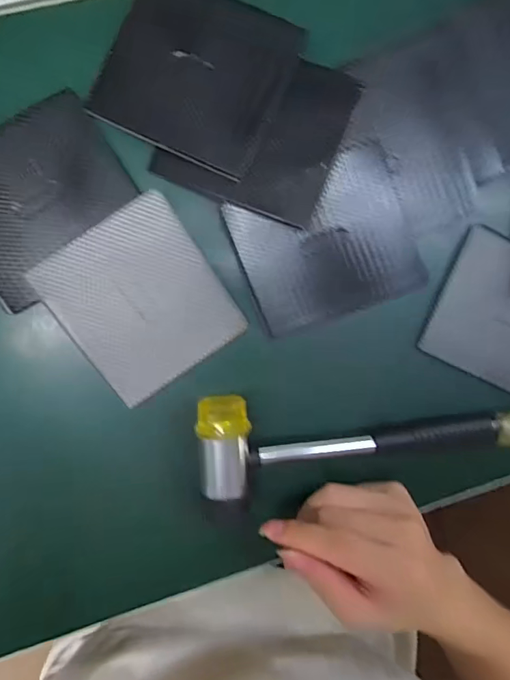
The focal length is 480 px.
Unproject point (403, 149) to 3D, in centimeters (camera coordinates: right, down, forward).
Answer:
(9.6, -12.3, 30.6)

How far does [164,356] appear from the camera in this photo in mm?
325

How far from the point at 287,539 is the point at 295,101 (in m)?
0.27

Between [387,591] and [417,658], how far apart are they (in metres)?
0.34

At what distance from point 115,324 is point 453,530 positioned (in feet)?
2.02

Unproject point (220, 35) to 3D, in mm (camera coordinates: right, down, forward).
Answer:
(-22, -193, 298)

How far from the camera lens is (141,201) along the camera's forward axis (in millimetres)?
303

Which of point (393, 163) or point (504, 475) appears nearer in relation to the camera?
point (393, 163)

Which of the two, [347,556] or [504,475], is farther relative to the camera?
[504,475]

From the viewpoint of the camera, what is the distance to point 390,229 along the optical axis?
0.32m

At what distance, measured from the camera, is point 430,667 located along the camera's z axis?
54.2 cm

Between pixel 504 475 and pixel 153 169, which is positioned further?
pixel 504 475

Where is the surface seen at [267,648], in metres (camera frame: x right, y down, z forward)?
(0.010, 0.246, 0.399)

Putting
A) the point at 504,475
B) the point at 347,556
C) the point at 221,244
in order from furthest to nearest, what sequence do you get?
the point at 504,475 → the point at 221,244 → the point at 347,556

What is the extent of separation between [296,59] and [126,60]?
108mm

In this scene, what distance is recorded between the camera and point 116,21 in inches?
11.67

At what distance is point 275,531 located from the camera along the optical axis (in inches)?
12.10

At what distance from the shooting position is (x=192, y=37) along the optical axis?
0.30m

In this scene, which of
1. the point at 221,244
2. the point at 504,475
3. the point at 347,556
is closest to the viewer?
the point at 347,556

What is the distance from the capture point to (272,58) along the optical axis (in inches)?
11.65

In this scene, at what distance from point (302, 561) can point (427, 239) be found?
0.23 meters

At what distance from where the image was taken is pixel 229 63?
29.9 centimetres

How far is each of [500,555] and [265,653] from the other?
39.9 centimetres
